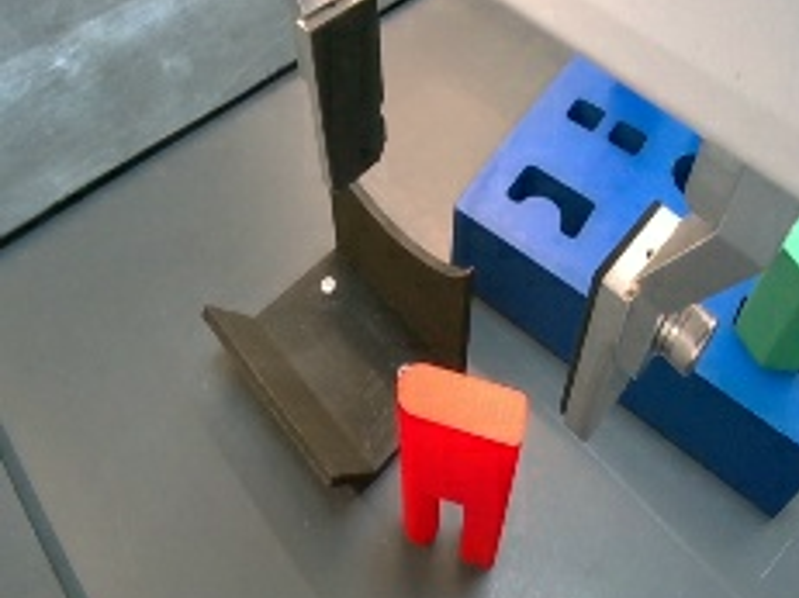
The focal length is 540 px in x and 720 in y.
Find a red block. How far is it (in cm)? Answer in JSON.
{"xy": [461, 437], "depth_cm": 21.4}
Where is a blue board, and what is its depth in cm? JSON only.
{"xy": [586, 164], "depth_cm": 36.2}
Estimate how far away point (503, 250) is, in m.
0.33
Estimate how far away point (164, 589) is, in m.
0.28
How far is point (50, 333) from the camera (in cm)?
35.5
